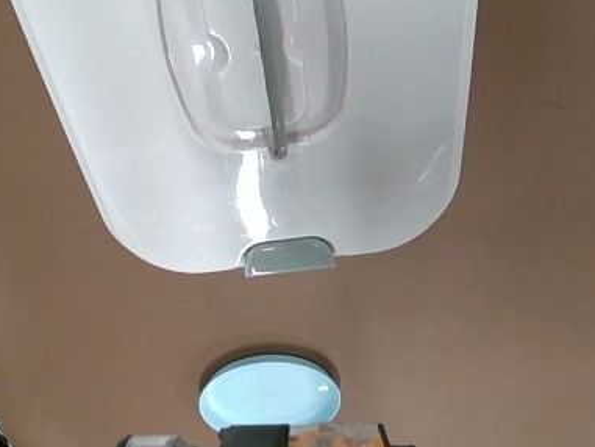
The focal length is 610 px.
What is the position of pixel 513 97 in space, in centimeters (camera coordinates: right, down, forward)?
(18.8, -10.9, 53.3)

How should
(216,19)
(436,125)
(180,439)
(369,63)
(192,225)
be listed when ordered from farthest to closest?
(192,225), (436,125), (369,63), (216,19), (180,439)

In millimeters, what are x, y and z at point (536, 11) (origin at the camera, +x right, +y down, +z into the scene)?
(189, -167, 485)

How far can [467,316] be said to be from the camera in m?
0.72

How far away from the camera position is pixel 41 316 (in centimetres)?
67.7

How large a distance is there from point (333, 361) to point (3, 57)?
0.50 metres

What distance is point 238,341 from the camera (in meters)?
0.73

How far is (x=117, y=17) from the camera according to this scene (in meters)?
0.32

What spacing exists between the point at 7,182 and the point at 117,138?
0.842ft

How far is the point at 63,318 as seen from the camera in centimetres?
68.0

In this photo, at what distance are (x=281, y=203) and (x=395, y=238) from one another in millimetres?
84

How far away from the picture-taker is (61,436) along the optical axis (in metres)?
0.84

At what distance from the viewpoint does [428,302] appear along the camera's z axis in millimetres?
700

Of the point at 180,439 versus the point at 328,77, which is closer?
the point at 180,439

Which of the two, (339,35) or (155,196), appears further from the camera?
(155,196)

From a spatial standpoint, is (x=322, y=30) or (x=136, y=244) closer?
(x=322, y=30)

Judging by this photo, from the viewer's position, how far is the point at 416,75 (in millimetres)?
347

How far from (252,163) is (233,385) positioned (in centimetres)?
46.2

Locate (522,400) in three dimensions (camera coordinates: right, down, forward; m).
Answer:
(0.319, 0.252, 0.846)

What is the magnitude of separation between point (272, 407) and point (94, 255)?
0.33 m

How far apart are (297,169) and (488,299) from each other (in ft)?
1.35

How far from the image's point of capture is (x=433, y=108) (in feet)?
1.18

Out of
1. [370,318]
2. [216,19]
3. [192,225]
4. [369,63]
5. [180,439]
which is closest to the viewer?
[180,439]
